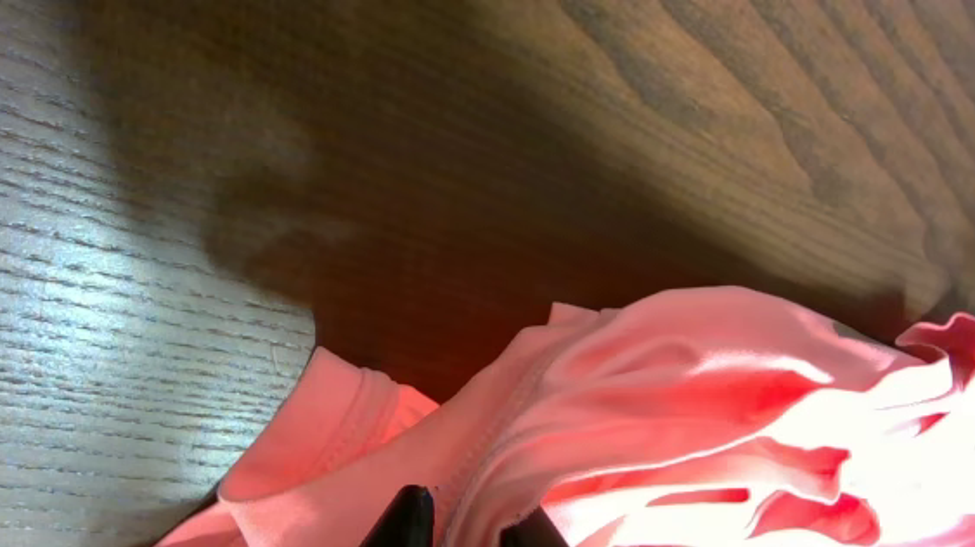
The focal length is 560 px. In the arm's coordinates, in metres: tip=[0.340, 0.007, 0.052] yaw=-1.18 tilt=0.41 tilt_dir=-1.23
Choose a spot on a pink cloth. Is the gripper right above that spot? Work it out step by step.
Pink cloth: at (755, 457)
Going straight down, the gripper lands at: (356, 337)
Offset right in the image ≈ 0.141 m
Offset up in the image ≈ -0.070 m
Image right, in the arm's axes = (cos(yaw), sin(yaw)) = (cos(-1.18), sin(-1.18)) = (0.381, -0.925)
Image up, in the arm's axes = (-sin(yaw), cos(yaw)) = (0.925, 0.381)
Move = offset right × image right + offset up × image up = 0.141 × (0.381, -0.925) + (-0.070) × (0.925, 0.381) = (-0.011, -0.157) m
New position = tip + move = (0.340, 0.007) + (-0.011, -0.157) = (0.329, -0.150) m
Length of the move = √((-0.011)² + (-0.157)²) = 0.157 m
Lined up (within 0.02 m)? 0.157 ≥ 0.02, so no
